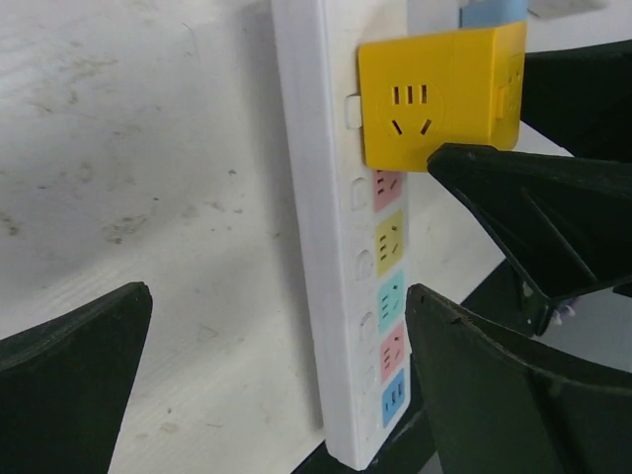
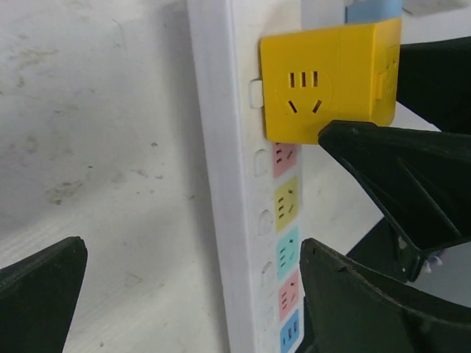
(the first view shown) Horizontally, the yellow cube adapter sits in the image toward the right.
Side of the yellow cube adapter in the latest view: right.
